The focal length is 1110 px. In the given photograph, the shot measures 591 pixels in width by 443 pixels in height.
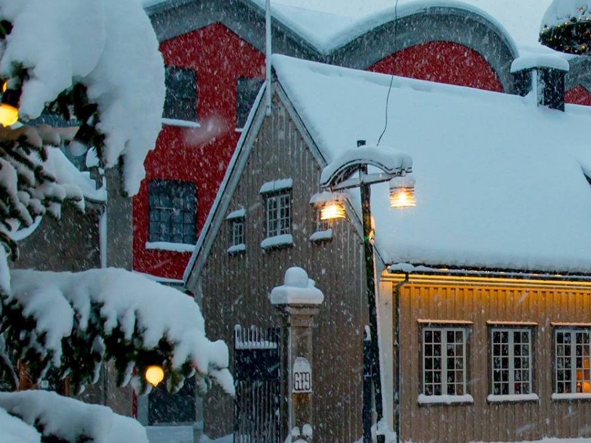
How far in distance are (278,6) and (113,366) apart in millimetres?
33407

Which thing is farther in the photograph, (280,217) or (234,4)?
(234,4)

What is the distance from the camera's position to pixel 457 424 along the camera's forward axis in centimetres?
2107

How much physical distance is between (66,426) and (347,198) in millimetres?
16997

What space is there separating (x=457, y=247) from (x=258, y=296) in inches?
210

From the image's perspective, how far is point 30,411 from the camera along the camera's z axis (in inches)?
164

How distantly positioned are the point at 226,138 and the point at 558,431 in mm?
13618

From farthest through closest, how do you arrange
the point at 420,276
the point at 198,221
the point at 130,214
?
the point at 198,221 → the point at 420,276 → the point at 130,214

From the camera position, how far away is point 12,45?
3.60 m

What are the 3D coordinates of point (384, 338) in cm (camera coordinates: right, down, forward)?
(164, 217, 2049)

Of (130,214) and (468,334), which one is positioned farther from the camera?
(468,334)

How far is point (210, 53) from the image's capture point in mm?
31657

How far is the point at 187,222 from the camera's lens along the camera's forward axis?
102ft

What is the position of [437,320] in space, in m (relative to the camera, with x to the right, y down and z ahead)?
(2.71, 1.88, 21.04)

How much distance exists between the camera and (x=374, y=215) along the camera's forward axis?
20784 millimetres

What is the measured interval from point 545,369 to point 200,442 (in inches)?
326

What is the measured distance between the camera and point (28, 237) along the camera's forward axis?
1652 cm

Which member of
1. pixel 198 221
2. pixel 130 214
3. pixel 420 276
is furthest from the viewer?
pixel 198 221

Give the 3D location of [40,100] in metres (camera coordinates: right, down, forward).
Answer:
(-0.78, -0.37, 3.51)

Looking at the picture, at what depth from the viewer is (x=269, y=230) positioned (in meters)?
24.4

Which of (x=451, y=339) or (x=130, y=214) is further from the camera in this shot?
(x=451, y=339)

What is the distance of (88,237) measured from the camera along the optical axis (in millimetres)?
17187

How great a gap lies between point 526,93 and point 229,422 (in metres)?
11.1
